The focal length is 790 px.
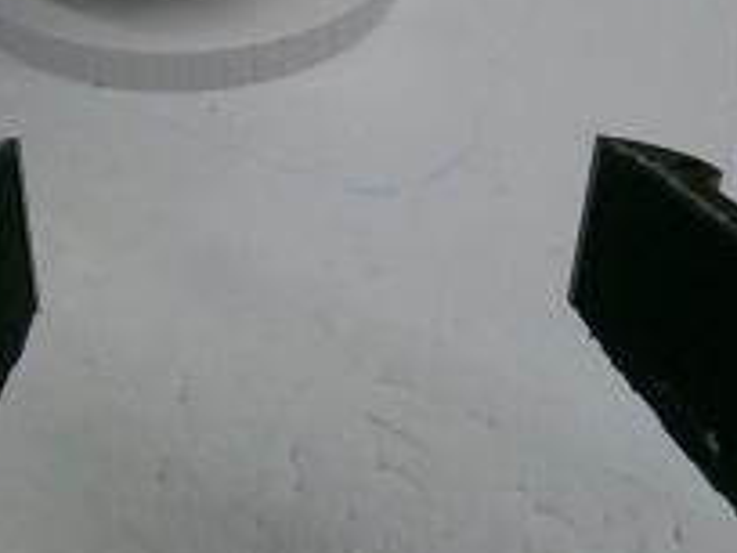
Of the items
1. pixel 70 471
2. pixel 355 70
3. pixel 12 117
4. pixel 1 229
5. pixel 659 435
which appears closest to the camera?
pixel 1 229

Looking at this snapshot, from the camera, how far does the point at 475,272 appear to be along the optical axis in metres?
0.210

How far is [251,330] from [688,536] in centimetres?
10.1

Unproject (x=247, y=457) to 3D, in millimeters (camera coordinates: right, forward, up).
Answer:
(-26, 168, -39)

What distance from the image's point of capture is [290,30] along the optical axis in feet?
0.801

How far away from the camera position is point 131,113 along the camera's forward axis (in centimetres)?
23.0

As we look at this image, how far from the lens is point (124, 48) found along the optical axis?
0.229 metres

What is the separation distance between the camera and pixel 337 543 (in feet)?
0.527

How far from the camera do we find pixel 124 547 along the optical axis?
0.501 ft

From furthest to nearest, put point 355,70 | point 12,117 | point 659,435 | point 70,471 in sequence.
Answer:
1. point 355,70
2. point 12,117
3. point 659,435
4. point 70,471

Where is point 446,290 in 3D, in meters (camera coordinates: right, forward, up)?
(0.019, 0.204, -0.003)

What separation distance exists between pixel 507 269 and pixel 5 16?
0.565ft

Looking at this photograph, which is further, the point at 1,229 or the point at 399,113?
the point at 399,113

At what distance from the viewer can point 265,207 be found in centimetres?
21.4

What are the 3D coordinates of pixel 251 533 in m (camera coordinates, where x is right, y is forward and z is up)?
(-0.024, 0.159, -0.051)

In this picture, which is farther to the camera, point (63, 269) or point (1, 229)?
point (63, 269)

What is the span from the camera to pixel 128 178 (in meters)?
0.213

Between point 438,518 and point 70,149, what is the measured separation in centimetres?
14.1

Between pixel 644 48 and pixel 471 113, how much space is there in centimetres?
7.6

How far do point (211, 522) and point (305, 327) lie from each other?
0.171ft

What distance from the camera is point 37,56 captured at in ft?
0.769
